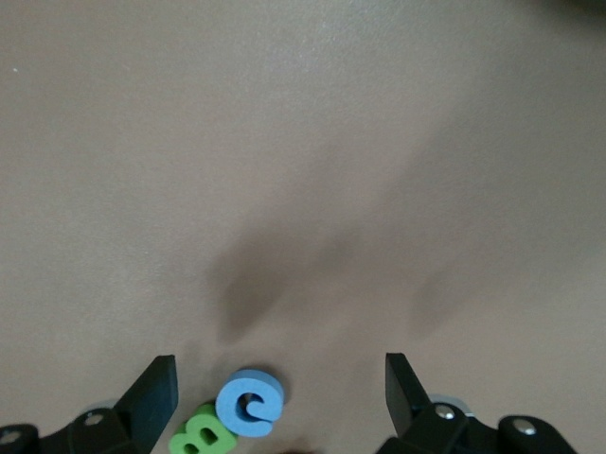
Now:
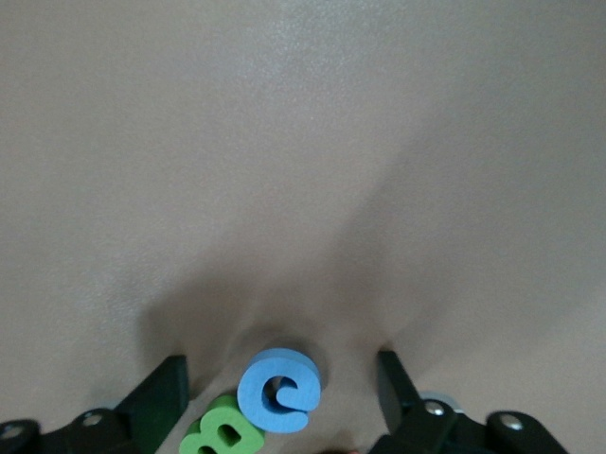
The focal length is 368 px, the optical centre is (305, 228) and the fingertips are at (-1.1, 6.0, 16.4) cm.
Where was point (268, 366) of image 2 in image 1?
[241, 384]
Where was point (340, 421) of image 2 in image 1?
[299, 429]
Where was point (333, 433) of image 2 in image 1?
[293, 438]
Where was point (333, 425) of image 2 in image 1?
[293, 431]
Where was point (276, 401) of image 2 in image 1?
[246, 412]
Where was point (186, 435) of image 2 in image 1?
[174, 434]
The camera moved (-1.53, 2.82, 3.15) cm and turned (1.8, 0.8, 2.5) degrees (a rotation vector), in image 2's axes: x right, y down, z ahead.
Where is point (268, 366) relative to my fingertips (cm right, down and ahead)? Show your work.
Same point in image 1: (241, 384)
Lens distortion: small
Without the rotation = (241, 384) rotated by (-1.8, -0.8, -2.5) degrees = (242, 401)
Shift in y = 401 - 366 = 35 px
Pixels from centre = 401 - 228 = 173 px
Depth = (focal length · move down - pixels from centre · move ahead) / shift = (368 · 2.82 - 173 · 3.15) / 35 = (1037.76 - 544.95) / 35 = 492.81 / 35 = 14.1 cm
Right of the camera = (x - centre x) · depth / focal length = (268 - 305) · 14.1 / 368 = -1.4 cm
Down from the camera = (y - centre y) · depth / focal length = (366 - 228) · 14.1 / 368 = 5.3 cm
Offset = (right, down, depth) - fingertips = (-1.4, 5.3, 14.1) - (-1.1, 6.0, 16.4) = (-0.3, -0.7, -2.3) cm
Between the fingers? yes
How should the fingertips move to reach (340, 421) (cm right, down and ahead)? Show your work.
Same point in image 1: (299, 429)
Lens distortion: small
Without the rotation = (299, 429) rotated by (-1.8, -0.8, -2.5) degrees = (303, 444)
Shift in x = 303 - 340 = -37 px
Pixels from centre = 303 - 305 = -2 px
Depth = (focal length · move right - pixels from centre · move ahead) / shift = (368 · (-1.53) - (-2) · 3.15) / (-37) = (-563.04 - (-6.3)) / (-37) = -556.74 / (-37) = 15.0 cm
Right of the camera = (x - centre x) · depth / focal length = (340 - 305) · 15.0 / 368 = 1.4 cm
Down from the camera = (y - centre y) · depth / focal length = (421 - 228) · 15.0 / 368 = 7.9 cm
Offset = (right, down, depth) - fingertips = (1.4, 7.9, 15.0) - (-1.1, 6.0, 16.4) = (2.5, 1.9, -1.4) cm
Between the fingers? no
